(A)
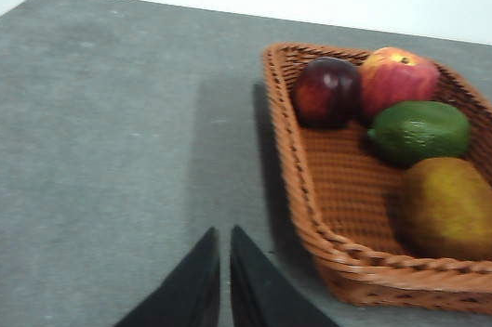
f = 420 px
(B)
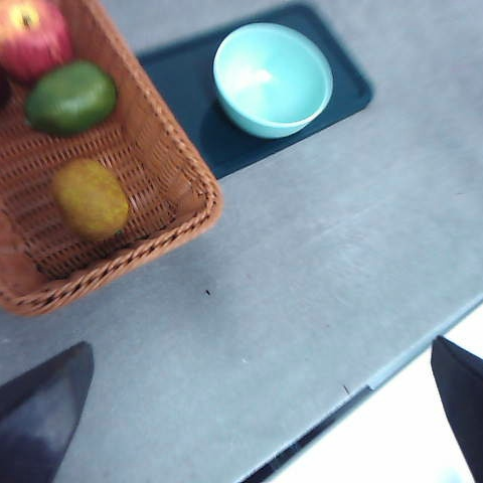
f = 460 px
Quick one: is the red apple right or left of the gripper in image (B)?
Left
